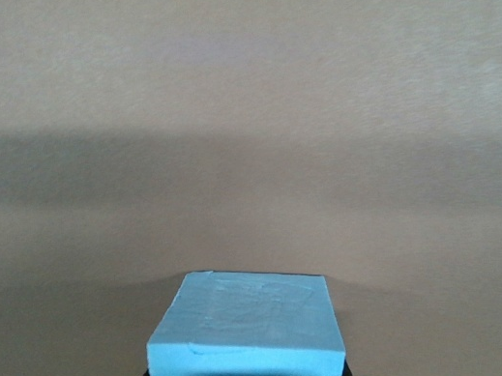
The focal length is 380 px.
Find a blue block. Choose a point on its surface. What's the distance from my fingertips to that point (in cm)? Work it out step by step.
Where the fingertips would meet: at (252, 356), depth ≈ 16.4 cm
Blue block: at (248, 353), depth ≈ 11.5 cm
Forward = object depth - fingertip depth = 11.5 - 16.4 = -4.9 cm
Right of the fingertips ≈ 0.2 cm
Down from the fingertips ≈ -1.9 cm
Total distance = √(forward² + right² + down²) = √((-4.9)² + 0.2² + (-1.9)²) = 5.3 cm
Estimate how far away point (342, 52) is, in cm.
14.5
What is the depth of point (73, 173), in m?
0.155
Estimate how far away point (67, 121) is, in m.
0.150
